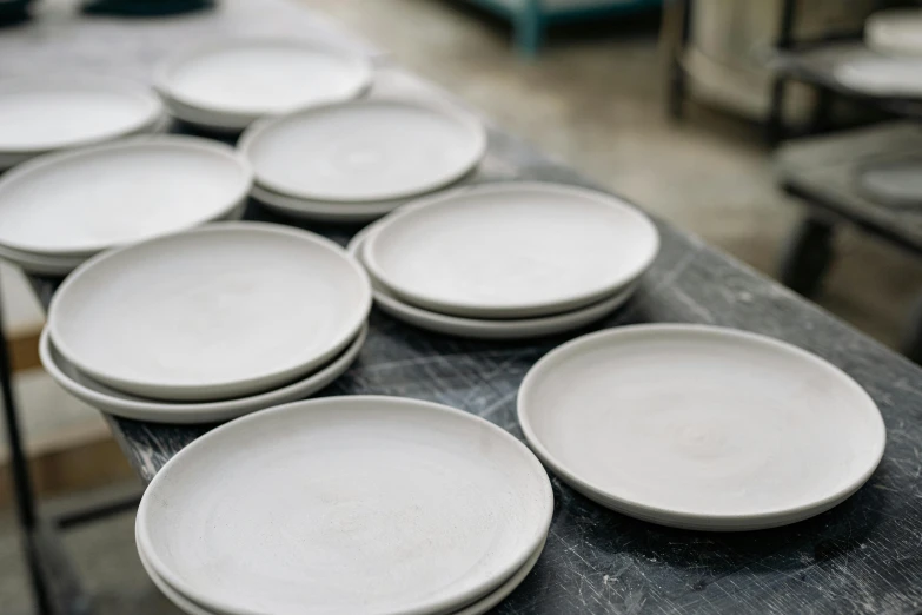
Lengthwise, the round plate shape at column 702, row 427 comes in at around 26.5 centimetres.
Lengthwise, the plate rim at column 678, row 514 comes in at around 24.3 centimetres.
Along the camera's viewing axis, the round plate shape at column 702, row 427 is 113.7 centimetres out.
